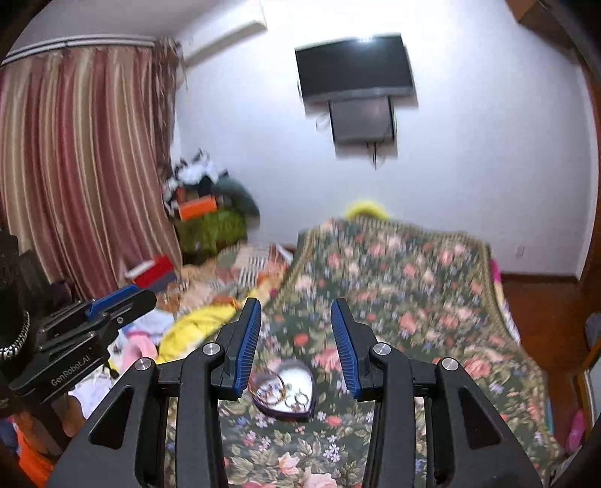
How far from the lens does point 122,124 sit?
4.323 feet

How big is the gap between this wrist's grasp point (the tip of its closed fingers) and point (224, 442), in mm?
279

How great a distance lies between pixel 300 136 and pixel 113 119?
1.545 meters

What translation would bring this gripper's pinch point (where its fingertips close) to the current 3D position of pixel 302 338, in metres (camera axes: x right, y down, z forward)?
(0.017, 0.133, 0.284)

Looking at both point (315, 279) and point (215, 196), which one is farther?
point (215, 196)

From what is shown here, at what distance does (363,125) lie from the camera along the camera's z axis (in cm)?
124.0

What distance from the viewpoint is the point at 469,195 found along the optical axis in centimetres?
117.1

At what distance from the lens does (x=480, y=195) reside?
112.8 cm

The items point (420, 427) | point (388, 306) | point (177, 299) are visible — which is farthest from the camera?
point (177, 299)

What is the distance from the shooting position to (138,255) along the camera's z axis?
1.579m

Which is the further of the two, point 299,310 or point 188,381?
point 299,310

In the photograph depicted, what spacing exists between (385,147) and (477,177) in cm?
66.0

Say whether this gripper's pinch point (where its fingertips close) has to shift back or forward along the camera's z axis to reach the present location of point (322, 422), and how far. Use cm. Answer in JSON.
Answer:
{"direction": "forward", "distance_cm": 14.6}

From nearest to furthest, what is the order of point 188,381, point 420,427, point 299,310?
point 188,381 → point 420,427 → point 299,310

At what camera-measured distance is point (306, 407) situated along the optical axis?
27.8cm

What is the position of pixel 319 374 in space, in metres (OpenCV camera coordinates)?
(0.044, 0.208, 0.339)

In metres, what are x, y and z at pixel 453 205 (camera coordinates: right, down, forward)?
(1.065, -0.282, 1.254)

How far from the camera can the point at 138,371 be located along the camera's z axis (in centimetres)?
6.0

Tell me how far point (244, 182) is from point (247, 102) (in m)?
0.675

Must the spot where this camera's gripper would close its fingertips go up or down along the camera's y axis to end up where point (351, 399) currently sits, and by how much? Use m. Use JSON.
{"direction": "down", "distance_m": 0.194}

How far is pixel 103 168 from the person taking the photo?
1265 mm

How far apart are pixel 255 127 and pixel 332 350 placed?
170.2 centimetres

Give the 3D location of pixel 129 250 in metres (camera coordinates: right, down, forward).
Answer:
(-1.297, 0.014, 1.507)

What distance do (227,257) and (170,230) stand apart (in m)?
0.808

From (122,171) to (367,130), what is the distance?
1.827 meters

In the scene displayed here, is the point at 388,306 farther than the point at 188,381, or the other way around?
the point at 388,306

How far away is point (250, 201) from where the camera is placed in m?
1.778
